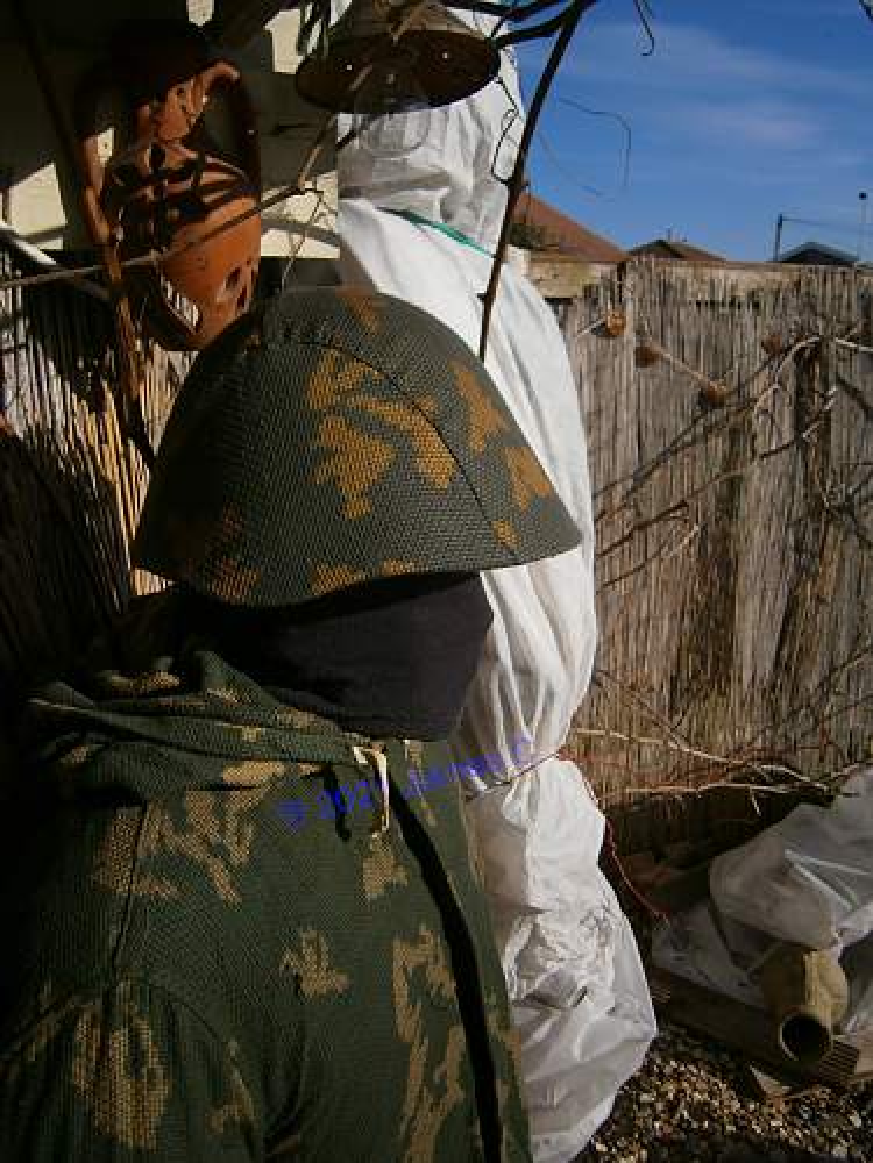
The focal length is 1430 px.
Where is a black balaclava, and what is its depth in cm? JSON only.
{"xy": [364, 652], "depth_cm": 103.0}
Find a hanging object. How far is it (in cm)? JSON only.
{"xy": [173, 182], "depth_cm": 118.5}
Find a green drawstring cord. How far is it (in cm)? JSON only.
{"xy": [438, 226], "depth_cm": 166.5}
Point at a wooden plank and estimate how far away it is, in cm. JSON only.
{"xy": [746, 1031], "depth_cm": 205.6}
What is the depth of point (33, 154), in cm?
120.4
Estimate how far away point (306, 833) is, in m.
0.998
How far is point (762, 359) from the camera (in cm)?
215.6
